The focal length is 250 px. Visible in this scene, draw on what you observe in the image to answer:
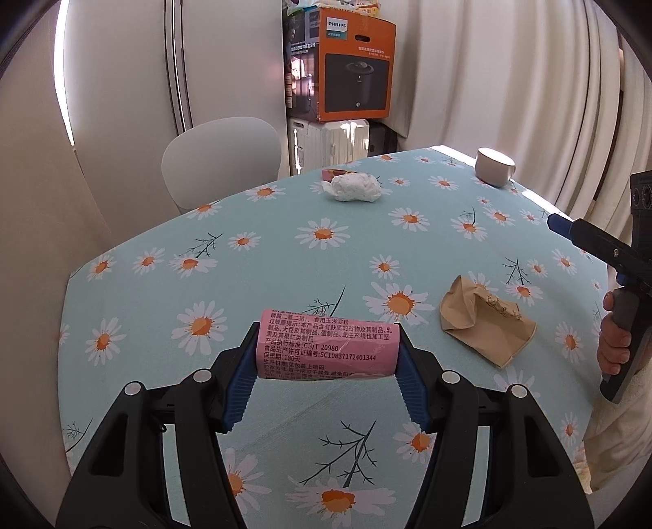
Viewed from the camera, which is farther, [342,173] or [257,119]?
[257,119]

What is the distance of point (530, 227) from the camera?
0.36 metres

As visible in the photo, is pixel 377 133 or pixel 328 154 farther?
pixel 377 133

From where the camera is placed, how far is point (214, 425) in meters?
0.06

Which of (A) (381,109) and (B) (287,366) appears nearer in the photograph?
(B) (287,366)

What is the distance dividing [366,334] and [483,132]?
1.07 m

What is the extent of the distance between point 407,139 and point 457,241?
3.516 ft

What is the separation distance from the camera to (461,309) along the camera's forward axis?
0.20m

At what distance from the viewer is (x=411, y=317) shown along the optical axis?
0.23 metres

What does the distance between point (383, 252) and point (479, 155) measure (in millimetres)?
399

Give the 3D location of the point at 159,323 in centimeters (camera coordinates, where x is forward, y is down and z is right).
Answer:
(21.5, 6.1, -17.1)

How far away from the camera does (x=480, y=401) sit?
2.51 inches

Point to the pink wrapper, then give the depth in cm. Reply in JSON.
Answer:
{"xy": [328, 346], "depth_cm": 10.3}

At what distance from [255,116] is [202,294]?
1.04 meters

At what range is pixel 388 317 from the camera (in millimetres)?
228

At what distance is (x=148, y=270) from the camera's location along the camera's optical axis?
0.883 feet

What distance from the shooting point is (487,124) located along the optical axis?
0.73 metres

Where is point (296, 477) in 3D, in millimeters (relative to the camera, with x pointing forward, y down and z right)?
(126, 147, -20)
